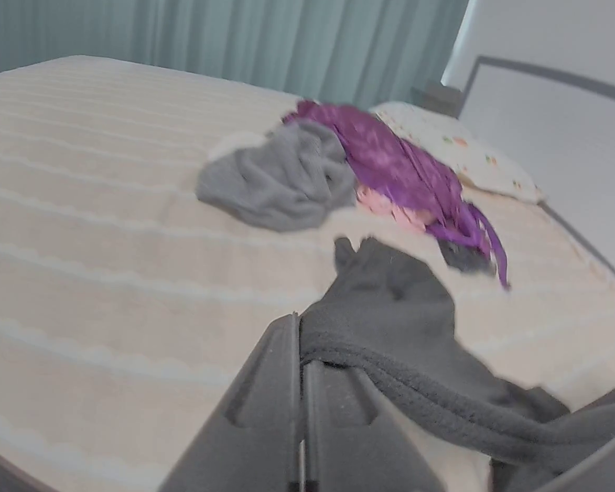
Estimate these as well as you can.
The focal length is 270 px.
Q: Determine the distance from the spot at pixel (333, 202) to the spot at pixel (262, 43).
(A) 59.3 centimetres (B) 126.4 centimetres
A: (B) 126.4 centimetres
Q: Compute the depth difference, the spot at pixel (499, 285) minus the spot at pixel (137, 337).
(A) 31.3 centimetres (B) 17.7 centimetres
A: (B) 17.7 centimetres
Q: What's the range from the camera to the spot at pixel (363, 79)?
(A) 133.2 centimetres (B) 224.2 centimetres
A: (A) 133.2 centimetres
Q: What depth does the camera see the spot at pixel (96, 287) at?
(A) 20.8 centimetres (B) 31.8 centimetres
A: (A) 20.8 centimetres
